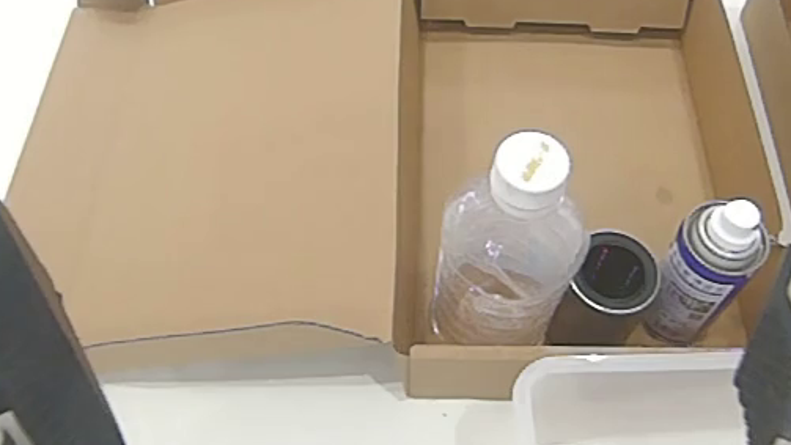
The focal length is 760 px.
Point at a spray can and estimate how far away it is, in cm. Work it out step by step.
Location: (721, 244)
Edge pixels: (672, 243), (735, 295)
Apparent span = sqrt((735 - 672)^2 + (295 - 243)^2) = 82 px
True span: about 4.1 cm
Depth = focal length * true span / apparent span = 760 * 4.1 / 82 = 38.0 cm
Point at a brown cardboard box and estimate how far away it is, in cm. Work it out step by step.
Location: (246, 158)
Edge pixels: (36, 115), (767, 168)
Apparent span = sqrt((767 - 36)^2 + (168 - 115)^2) = 733 px
True span: about 49.4 cm
Depth = focal length * true span / apparent span = 760 * 49.4 / 733 = 51.2 cm
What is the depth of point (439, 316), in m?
0.437
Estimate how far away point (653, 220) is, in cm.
49.4
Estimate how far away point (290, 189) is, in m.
0.450
